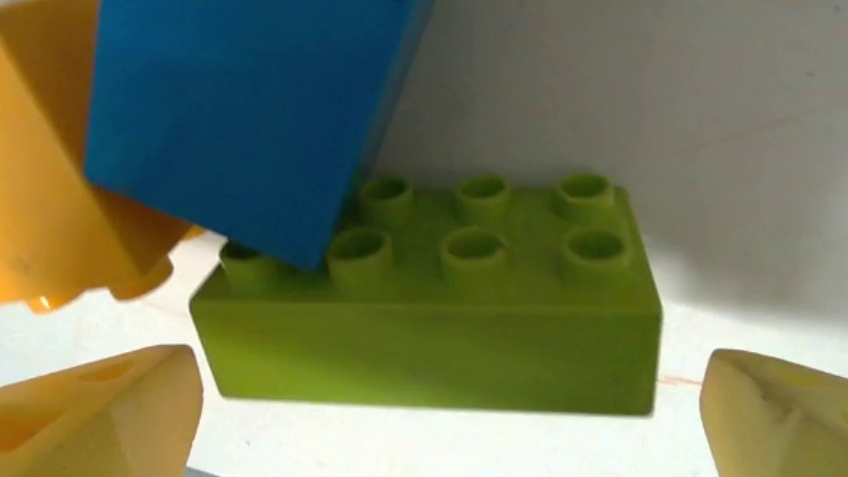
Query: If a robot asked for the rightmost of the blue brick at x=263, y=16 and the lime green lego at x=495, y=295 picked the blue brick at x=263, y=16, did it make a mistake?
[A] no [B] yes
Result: B
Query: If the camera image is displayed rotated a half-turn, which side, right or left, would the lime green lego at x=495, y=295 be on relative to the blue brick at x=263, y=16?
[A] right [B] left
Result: B
